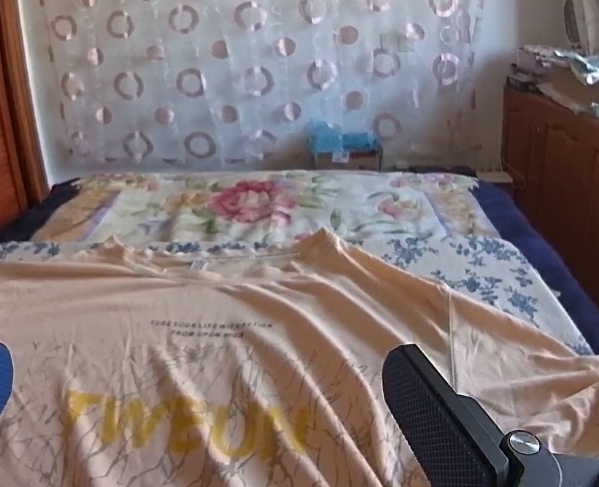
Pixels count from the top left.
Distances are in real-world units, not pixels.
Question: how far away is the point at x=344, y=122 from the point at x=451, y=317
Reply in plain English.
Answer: It comes to 6.1 ft.

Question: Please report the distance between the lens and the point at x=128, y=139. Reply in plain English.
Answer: Close to 7.0 ft.

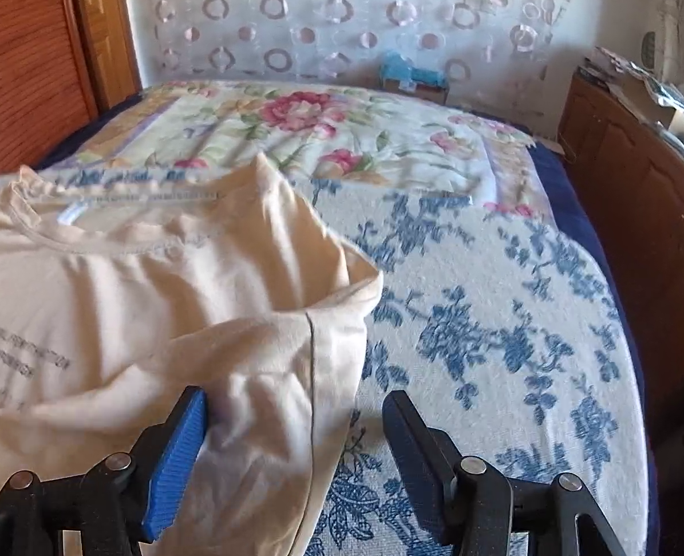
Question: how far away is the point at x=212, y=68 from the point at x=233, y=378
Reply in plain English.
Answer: It comes to 6.8 ft.

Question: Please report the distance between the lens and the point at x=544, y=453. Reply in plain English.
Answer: Close to 0.4 ft.

